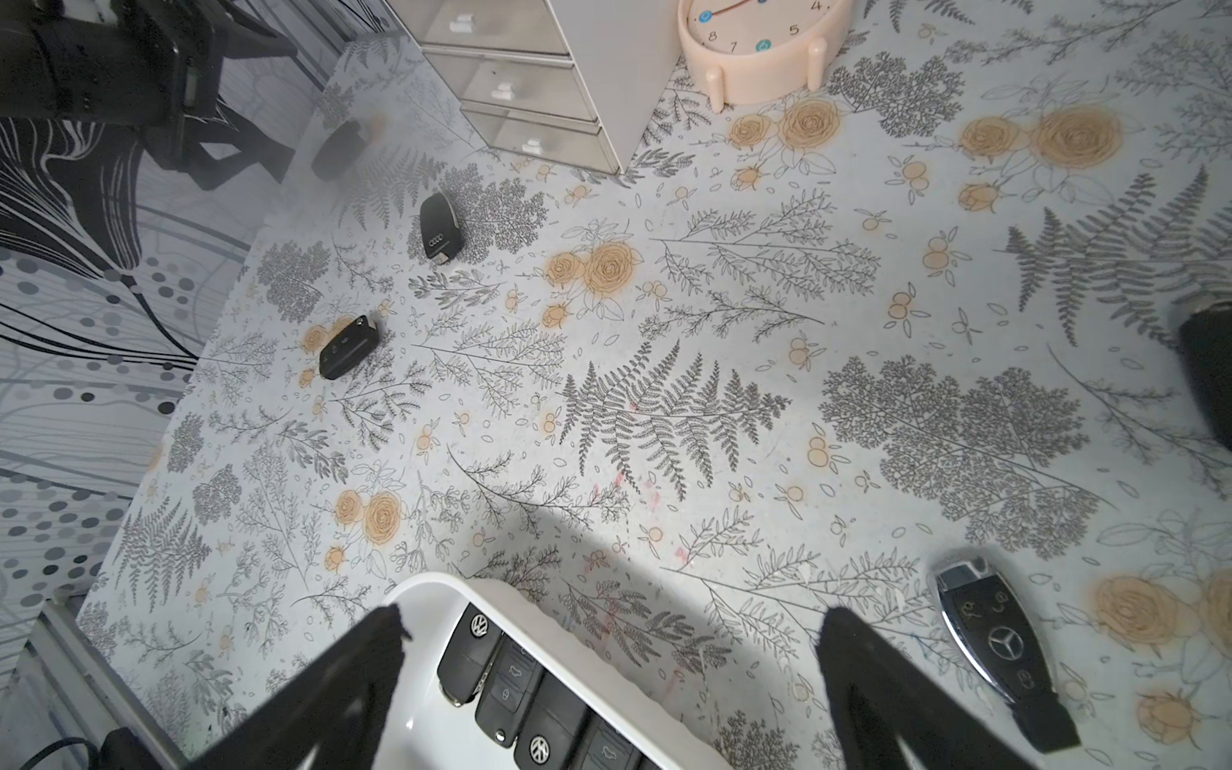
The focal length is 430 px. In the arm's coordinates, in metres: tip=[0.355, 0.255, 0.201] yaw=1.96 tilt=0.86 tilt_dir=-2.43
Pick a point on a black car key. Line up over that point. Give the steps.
Black car key: at (515, 675)
Spot straight below the gripper: (716, 580)
Offset right in the picture ≈ -0.123 m
Offset up in the picture ≈ -0.053 m
Picture right, in the arm's axes = (cos(yaw), sin(yaw)) = (cos(1.96), sin(1.96)) = (-0.379, 0.925)
Picture up, in the arm's axes = (-sin(yaw), cos(yaw)) = (-0.925, -0.379)
Move = offset right × picture right + offset up × picture up = -0.123 × (-0.379, 0.925) + (-0.053) × (-0.925, -0.379) = (0.096, -0.094) m
Target = tip + move = (0.355, 0.255) + (0.096, -0.094) = (0.451, 0.161) m
Distance to move = √(0.096² + (-0.094)²) = 0.134 m
Lined up to begin with (within 0.02 m)? 0.134 ≥ 0.02, so no
